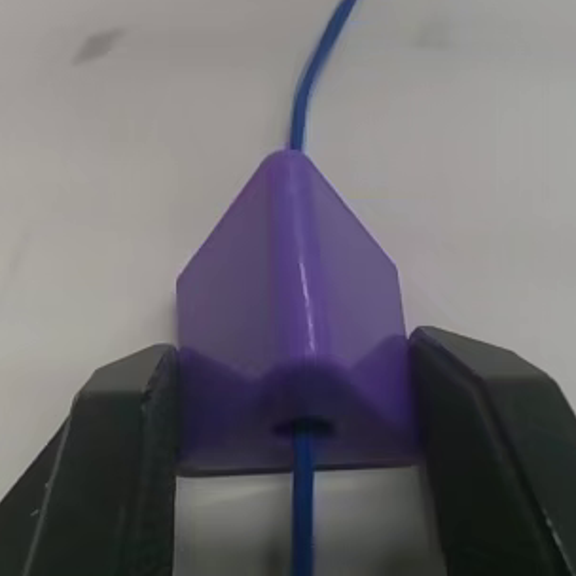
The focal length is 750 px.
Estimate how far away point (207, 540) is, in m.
0.095
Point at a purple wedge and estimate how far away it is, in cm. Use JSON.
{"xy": [290, 315], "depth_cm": 8.1}
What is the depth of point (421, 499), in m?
0.096
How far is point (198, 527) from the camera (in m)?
0.096
